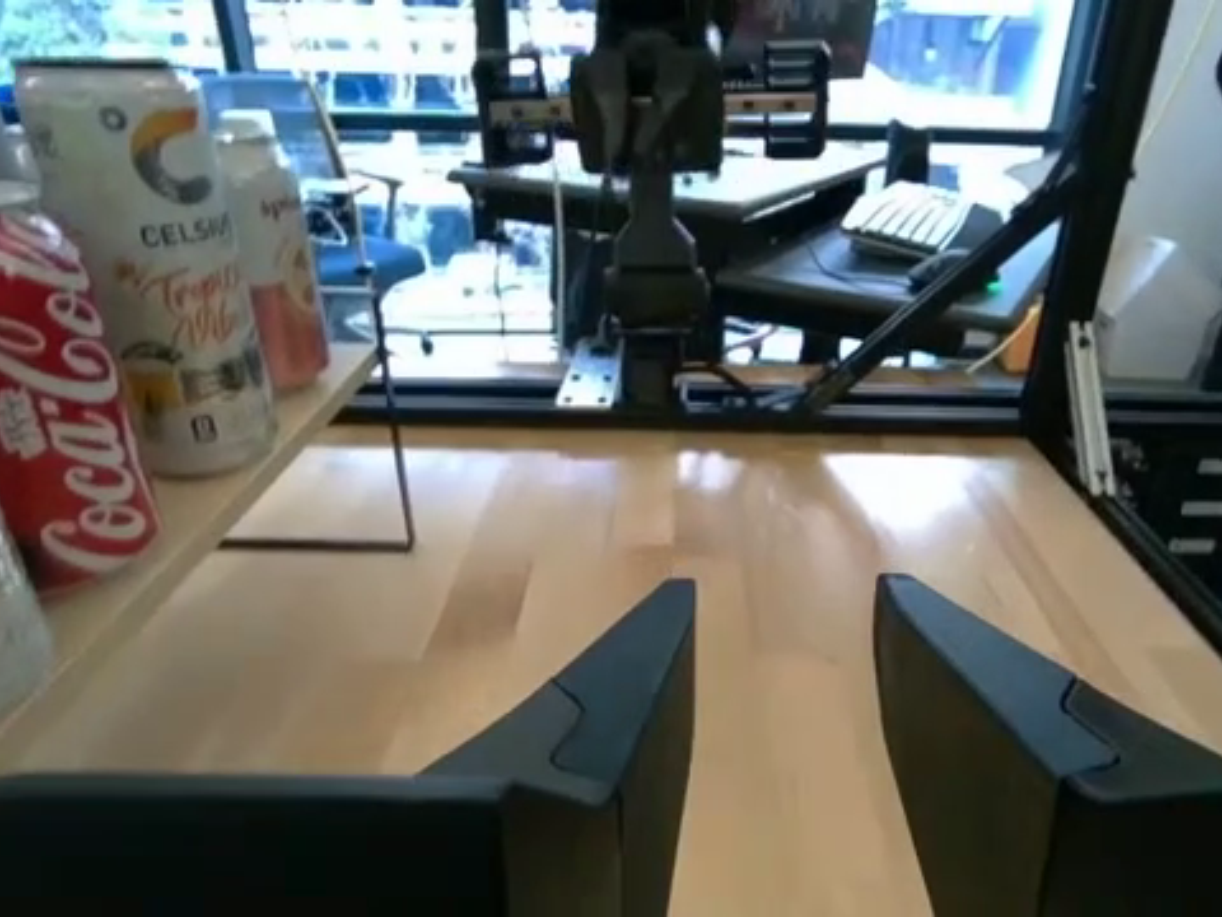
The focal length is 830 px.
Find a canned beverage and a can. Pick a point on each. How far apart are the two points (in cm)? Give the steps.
Canned beverage: pixel (113, 113), depth: about 27.7 cm
Can: pixel (260, 179), depth: about 37.9 cm
Gap across the image: about 1.4 cm
Depth gap = 37.9 - 27.7 = 10.2 cm
Total distance = sqrt(gap across the image^2 + depth gap^2) = sqrt(1.4^2 + 10.2^2) = 10.3 cm
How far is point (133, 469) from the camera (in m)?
0.27
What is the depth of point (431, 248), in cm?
315.2
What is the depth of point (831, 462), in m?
0.70
